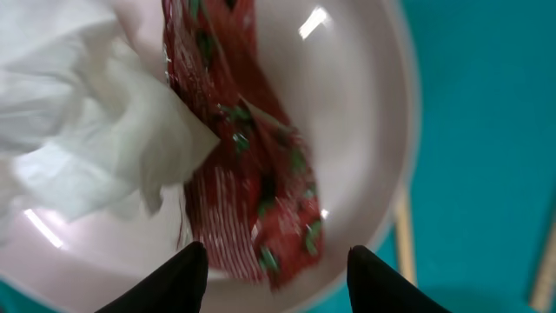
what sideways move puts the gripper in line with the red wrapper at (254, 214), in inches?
0.4 to the left
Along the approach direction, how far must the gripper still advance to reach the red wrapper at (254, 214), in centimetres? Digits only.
2.7
